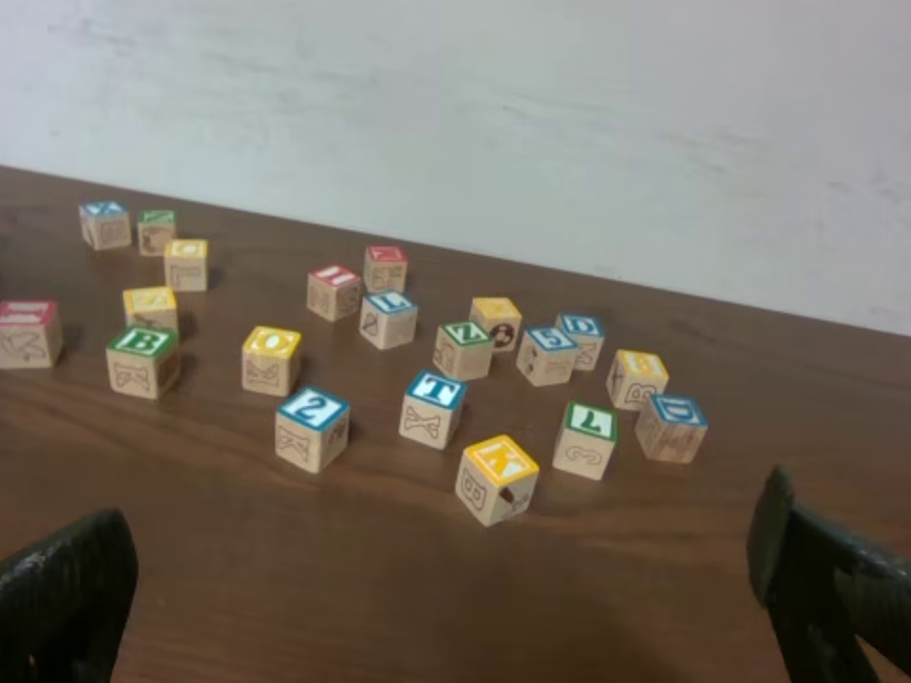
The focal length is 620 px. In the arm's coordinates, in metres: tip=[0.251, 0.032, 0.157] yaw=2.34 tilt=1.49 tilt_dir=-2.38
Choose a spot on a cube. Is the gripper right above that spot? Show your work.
Cube: at (21, 325)
Where the gripper would land: below the image
Error right in the image ≈ -0.233 m
Error up in the image ≈ 0.248 m
Image right, in the arm's axes = (cos(yaw), sin(yaw)) = (cos(2.34), sin(2.34)) = (-0.696, 0.718)
Image up, in the arm's axes = (-sin(yaw), cos(yaw)) = (-0.718, -0.696)
Move = error right × image right + error up × image up = -0.233 × (-0.696, 0.718) + 0.248 × (-0.718, -0.696) = (-0.016, -0.340) m
New position = tip + move = (0.251, 0.032) + (-0.016, -0.340) = (0.235, -0.308) m
Length of the move = √((-0.016)² + (-0.340)²) = 0.340 m
Lined up (within 0.02 m)? 0.340 ≥ 0.02, so no
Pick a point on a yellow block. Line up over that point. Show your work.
Yellow block: at (272, 342)
Where the gripper would land: below the image
Error right in the image ≈ -0.090 m
Error up in the image ≈ 0.262 m
Image right, in the arm's axes = (cos(yaw), sin(yaw)) = (cos(2.34), sin(2.34)) = (-0.696, 0.718)
Image up, in the arm's axes = (-sin(yaw), cos(yaw)) = (-0.718, -0.696)
Move = error right × image right + error up × image up = -0.090 × (-0.696, 0.718) + 0.262 × (-0.718, -0.696) = (-0.125, -0.247) m
New position = tip + move = (0.251, 0.032) + (-0.125, -0.247) = (0.126, -0.215) m
Length of the move = √((-0.125)² + (-0.247)²) = 0.277 m
Lined up before the move (within 0.02 m)? 0.277 ≥ 0.02, so no
